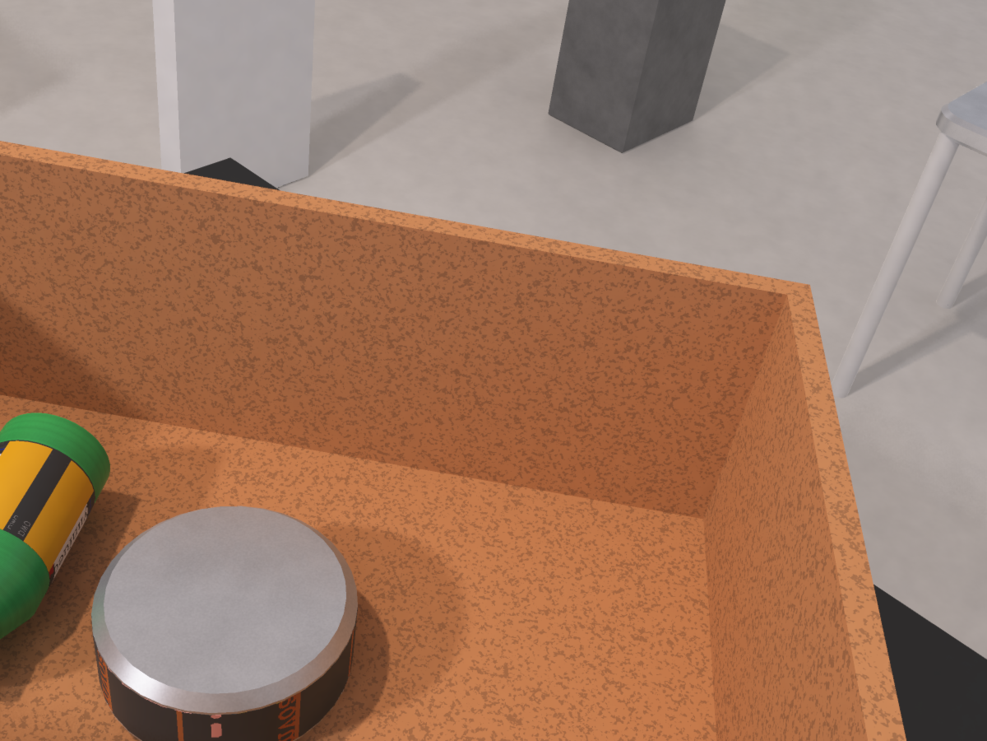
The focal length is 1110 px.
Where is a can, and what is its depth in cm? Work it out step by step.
Position in the image: (224, 627)
Edges: (92, 623), (355, 623)
Span in pixels = 355 - 92 = 263 px
Actual span: about 8.2 cm
Depth = focal length * actual span / span in pixels = 1110 * 8.2 / 263 = 34.6 cm
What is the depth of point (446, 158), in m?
2.070
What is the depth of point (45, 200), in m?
0.406
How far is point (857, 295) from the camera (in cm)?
189.8
